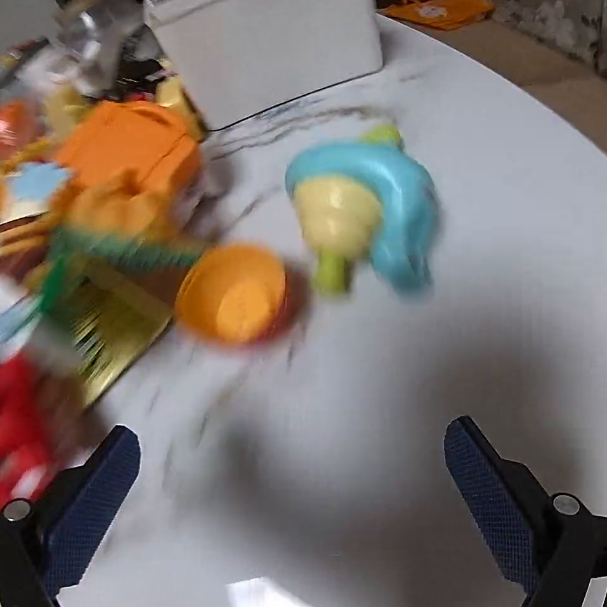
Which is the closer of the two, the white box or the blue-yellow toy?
The blue-yellow toy is nearer.
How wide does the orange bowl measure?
It measures about 0.052 meters.
